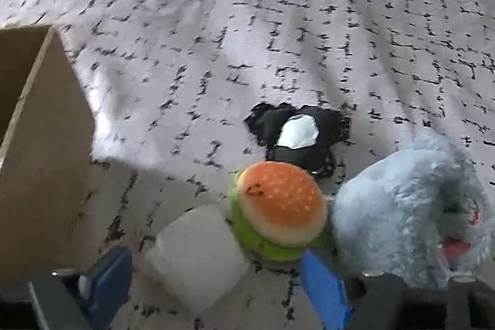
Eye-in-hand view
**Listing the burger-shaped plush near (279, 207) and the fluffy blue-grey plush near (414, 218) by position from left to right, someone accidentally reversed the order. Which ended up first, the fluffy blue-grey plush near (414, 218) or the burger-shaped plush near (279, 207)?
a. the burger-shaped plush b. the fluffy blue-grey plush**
b

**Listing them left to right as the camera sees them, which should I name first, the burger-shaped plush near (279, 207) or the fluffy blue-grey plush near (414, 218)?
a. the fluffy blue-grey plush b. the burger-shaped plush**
b

